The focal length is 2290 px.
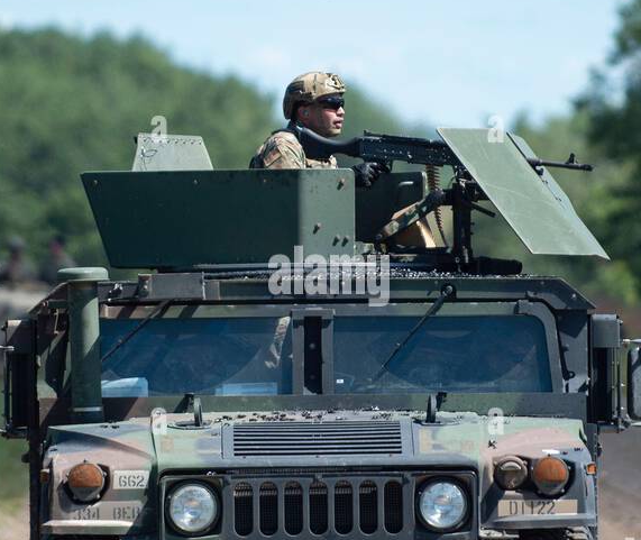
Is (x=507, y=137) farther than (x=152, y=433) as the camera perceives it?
Yes

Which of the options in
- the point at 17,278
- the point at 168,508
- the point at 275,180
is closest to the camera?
the point at 168,508

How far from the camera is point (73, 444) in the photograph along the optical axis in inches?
337

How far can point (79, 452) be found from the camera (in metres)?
8.45

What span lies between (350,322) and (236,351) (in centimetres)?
48

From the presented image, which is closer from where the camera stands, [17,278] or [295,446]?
[295,446]

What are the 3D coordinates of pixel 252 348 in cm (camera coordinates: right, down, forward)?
(-28, 32, 926)

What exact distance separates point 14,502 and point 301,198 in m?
9.95

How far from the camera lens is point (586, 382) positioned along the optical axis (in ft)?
30.6

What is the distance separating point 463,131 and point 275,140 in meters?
0.91

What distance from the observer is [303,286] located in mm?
9384

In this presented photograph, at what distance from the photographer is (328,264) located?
9738 mm

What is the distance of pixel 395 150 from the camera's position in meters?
10.8

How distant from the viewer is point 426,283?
30.5 feet

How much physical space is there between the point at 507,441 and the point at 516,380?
0.82 meters

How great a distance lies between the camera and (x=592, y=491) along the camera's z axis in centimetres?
839

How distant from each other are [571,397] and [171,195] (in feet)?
6.49

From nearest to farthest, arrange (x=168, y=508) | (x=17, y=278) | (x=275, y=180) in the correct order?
(x=168, y=508), (x=275, y=180), (x=17, y=278)

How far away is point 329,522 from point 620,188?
5637cm

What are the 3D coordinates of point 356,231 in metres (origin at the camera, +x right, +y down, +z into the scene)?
(0.17, -0.18, 11.09)

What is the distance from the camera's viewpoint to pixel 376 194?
11.2m

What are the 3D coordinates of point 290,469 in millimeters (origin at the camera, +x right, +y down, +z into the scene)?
(-109, 715, 8196)
